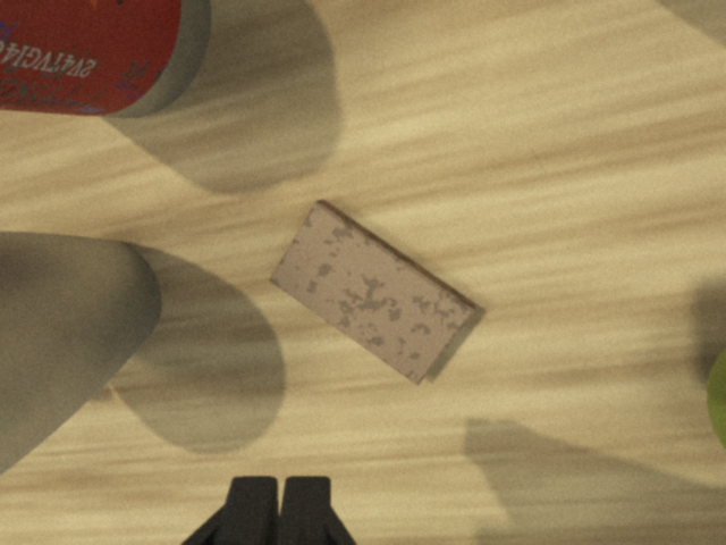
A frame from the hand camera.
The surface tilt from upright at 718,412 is 8 degrees.
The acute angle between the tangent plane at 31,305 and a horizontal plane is 84 degrees.
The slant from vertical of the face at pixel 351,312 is 90 degrees.
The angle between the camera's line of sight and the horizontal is 71 degrees.
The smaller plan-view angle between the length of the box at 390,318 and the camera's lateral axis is 32 degrees.
